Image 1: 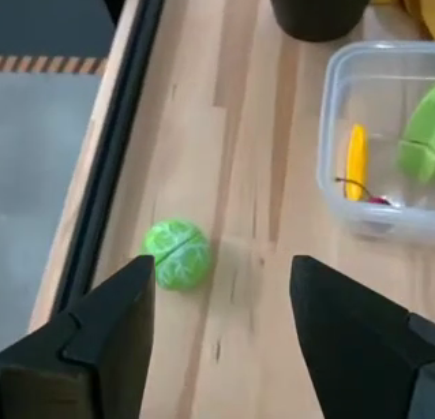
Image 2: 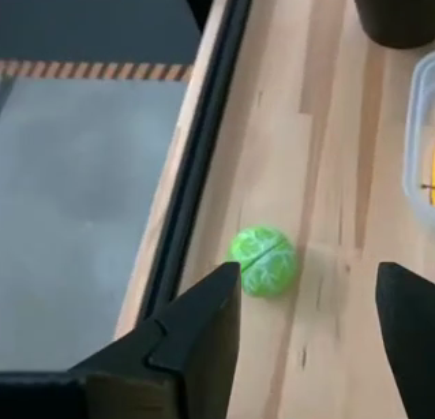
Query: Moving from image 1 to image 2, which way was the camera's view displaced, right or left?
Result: left
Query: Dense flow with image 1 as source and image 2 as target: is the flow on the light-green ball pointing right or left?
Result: right
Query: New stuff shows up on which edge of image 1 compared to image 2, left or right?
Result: right
